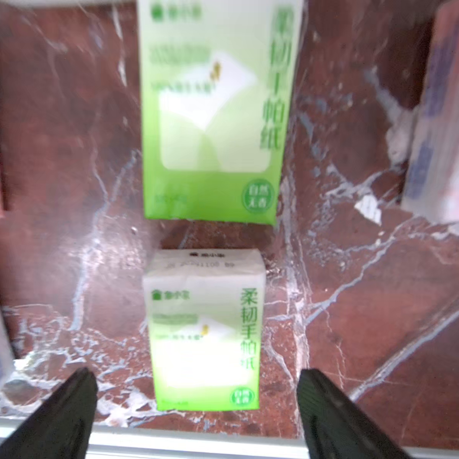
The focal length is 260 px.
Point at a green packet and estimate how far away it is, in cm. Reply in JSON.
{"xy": [218, 48], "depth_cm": 8.3}
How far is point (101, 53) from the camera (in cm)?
11.1
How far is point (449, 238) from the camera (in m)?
0.129
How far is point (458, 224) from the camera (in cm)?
12.7
